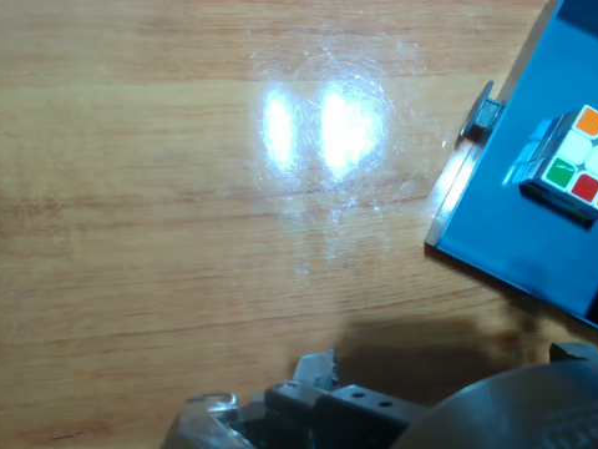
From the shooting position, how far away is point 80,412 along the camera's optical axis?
0.438m

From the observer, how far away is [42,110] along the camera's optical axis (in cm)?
43.6

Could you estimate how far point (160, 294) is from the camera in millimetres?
433

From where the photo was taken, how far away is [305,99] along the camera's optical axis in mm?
423

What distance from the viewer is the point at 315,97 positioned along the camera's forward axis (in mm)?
422

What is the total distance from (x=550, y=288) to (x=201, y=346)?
0.264 metres

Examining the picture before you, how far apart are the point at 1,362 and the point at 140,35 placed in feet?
0.871

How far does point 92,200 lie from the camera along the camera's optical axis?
1.427 ft

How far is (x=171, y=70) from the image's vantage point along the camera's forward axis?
43.0 centimetres

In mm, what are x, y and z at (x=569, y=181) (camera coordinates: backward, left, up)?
(-349, -172, 27)

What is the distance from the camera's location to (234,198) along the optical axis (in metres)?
0.428

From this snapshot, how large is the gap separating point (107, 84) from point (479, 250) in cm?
30.3

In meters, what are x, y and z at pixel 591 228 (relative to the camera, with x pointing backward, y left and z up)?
(-0.404, -0.216, -0.003)

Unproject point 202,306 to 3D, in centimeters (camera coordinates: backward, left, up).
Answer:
(-43.0, 7.2, -6.1)

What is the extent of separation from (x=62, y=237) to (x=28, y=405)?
0.129 metres

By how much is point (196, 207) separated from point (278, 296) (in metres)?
0.091

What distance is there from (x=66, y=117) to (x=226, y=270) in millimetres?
163

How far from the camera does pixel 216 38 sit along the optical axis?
0.427 m
